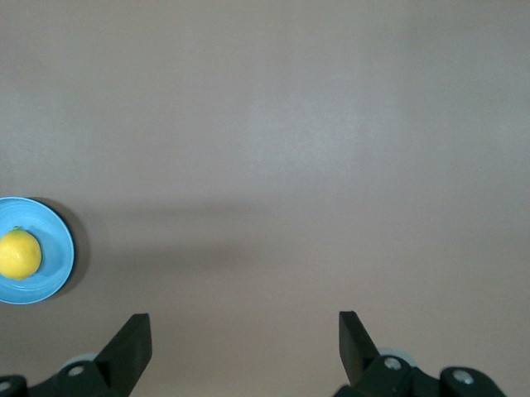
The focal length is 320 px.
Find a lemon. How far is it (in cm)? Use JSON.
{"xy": [18, 253], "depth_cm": 53.8}
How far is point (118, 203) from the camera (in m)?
0.593
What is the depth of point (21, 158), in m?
0.580
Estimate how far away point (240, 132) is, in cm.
58.6
